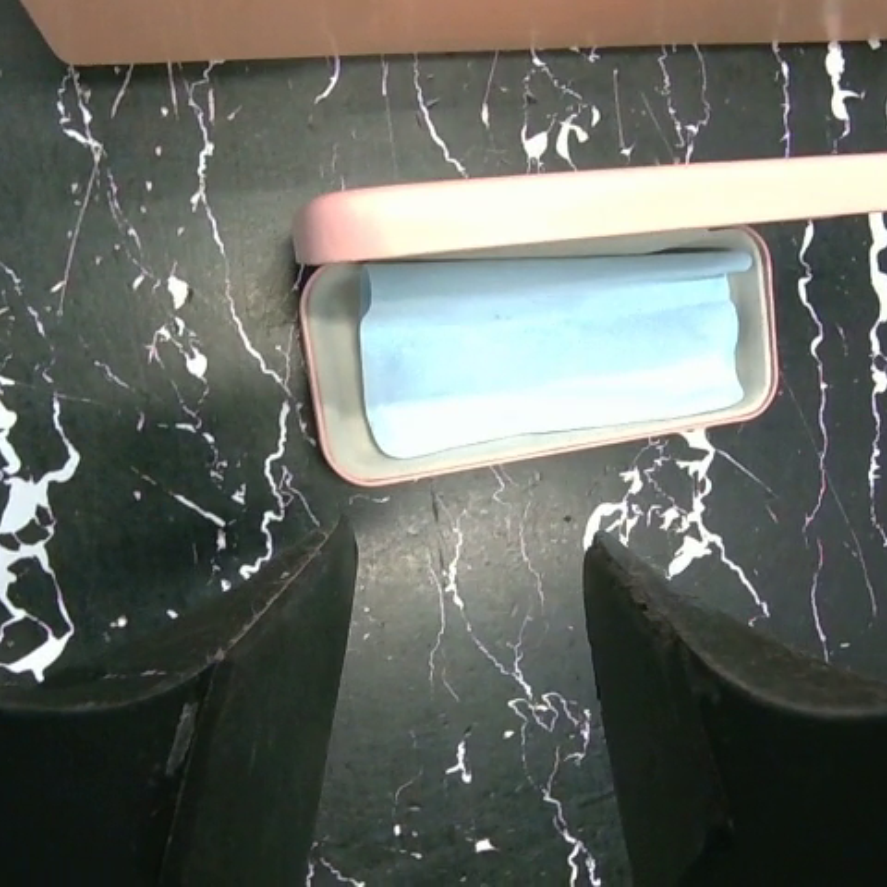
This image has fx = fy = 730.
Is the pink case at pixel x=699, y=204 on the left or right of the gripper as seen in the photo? right
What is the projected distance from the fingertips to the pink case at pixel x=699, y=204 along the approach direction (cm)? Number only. 6.8
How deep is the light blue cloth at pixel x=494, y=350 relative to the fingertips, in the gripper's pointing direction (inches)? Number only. 3.8
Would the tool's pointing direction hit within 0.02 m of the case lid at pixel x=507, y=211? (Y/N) N.
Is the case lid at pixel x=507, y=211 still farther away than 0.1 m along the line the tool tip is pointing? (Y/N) N.
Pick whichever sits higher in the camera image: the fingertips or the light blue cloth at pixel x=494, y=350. The light blue cloth at pixel x=494, y=350.
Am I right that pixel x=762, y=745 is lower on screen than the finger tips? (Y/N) Y.
